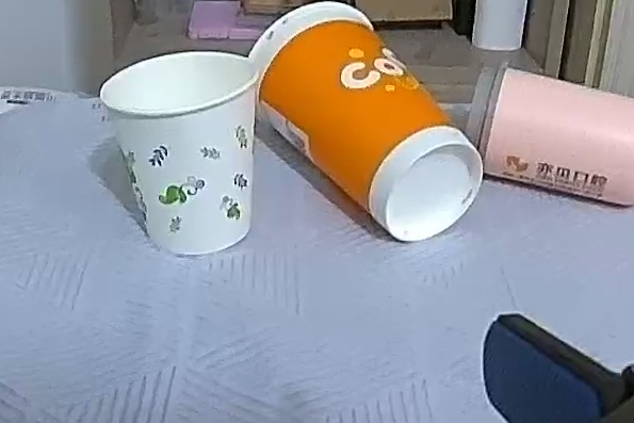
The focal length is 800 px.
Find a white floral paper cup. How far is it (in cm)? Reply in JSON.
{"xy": [185, 150], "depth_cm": 34.9}
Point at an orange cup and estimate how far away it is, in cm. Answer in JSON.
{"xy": [360, 121], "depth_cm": 39.2}
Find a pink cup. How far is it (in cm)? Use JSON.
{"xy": [571, 139], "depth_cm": 40.4}
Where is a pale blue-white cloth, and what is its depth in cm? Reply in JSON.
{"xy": [319, 350], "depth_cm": 32.2}
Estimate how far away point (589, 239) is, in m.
0.390
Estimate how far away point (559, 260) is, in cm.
37.6
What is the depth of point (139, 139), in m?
0.351
